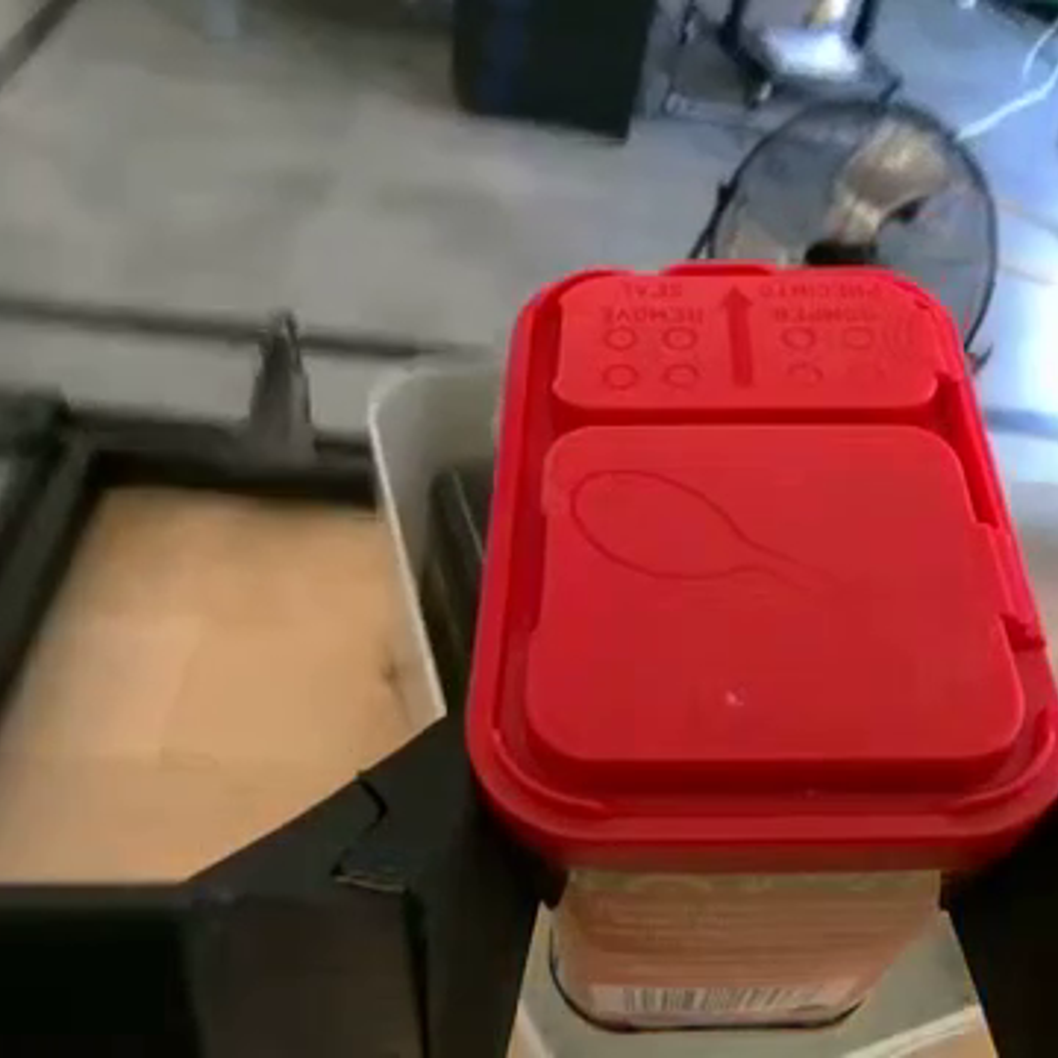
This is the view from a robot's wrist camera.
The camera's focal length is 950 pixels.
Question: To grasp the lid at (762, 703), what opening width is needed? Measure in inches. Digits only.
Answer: 1.8

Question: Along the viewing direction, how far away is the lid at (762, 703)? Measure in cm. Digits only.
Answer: 7.1

